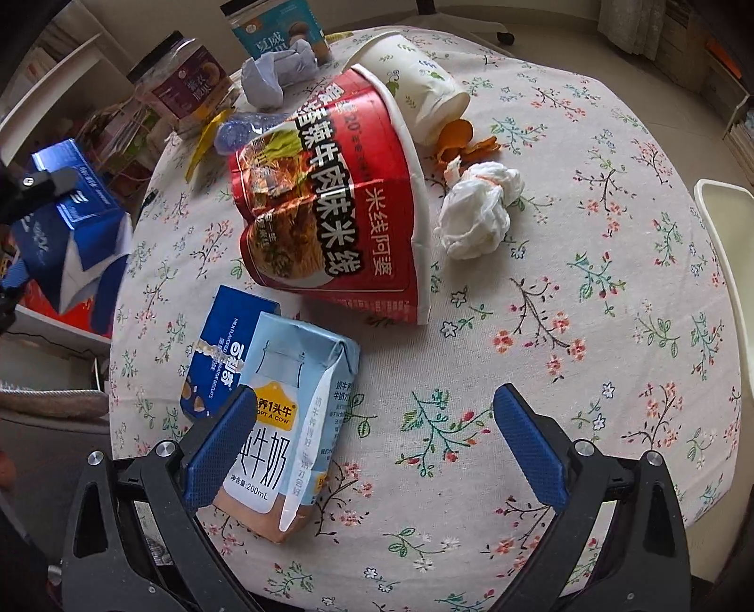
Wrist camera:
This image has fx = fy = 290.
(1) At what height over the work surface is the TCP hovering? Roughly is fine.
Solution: 23 millimetres
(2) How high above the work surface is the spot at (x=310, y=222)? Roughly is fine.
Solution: 62 millimetres
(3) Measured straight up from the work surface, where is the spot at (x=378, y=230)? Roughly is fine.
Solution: 51 millimetres
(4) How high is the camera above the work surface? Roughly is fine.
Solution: 153 millimetres
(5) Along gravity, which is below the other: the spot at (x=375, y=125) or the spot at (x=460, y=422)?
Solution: the spot at (x=460, y=422)
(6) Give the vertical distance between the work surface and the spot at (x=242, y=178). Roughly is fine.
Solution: 78 millimetres
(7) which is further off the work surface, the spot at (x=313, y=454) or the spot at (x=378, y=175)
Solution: the spot at (x=378, y=175)
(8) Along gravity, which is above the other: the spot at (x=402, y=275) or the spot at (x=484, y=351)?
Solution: the spot at (x=402, y=275)
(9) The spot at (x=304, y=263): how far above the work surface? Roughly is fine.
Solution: 49 millimetres
